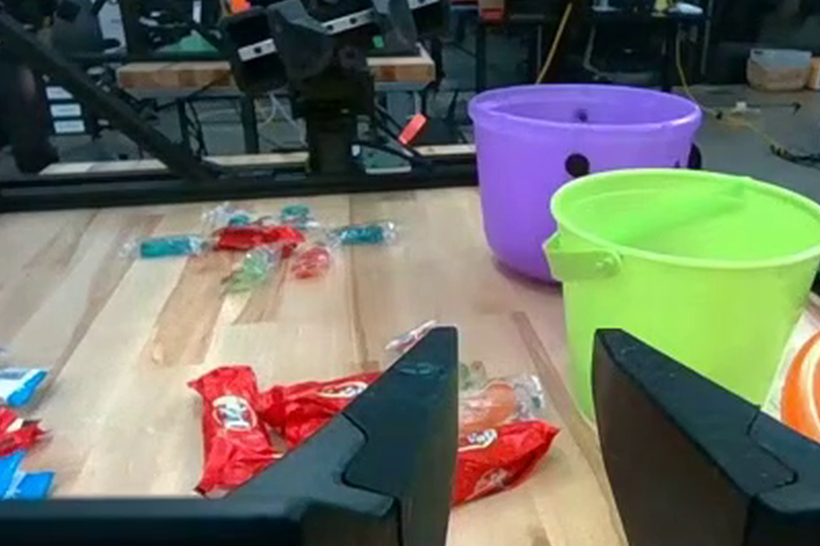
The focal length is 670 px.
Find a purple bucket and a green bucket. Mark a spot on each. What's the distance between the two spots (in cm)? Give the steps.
Purple bucket: at (560, 132), depth ~ 45.0 cm
Green bucket: at (652, 286), depth ~ 30.9 cm
Difference across the image ~ 10.0 cm
Depth difference = 45.0 - 30.9 = 14.1 cm
Straight-line distance = sqrt(difference across the image**2 + depth difference**2) = sqrt(10.0**2 + 14.1**2) = 17.3 cm
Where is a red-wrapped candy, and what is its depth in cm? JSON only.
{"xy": [241, 450], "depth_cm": 33.0}
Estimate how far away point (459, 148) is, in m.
0.836
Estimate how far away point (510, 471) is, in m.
0.323
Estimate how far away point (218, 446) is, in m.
0.332
